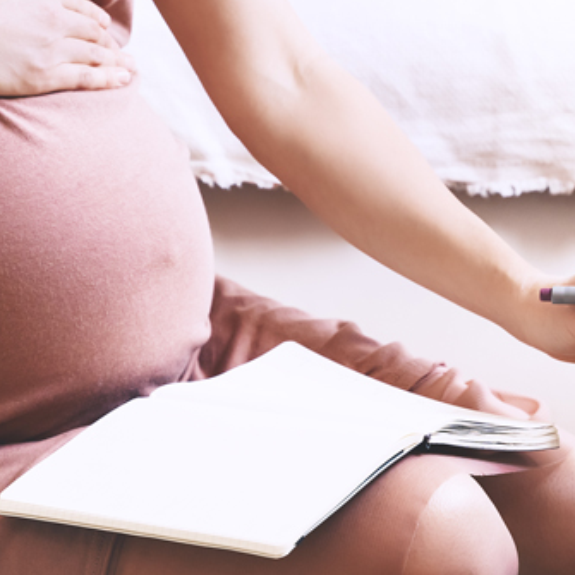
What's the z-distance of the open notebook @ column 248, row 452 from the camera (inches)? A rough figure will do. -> Around 30 inches.
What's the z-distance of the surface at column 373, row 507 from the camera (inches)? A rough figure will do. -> Maybe 29 inches.
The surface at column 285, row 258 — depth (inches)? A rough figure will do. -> Estimated at 46 inches.
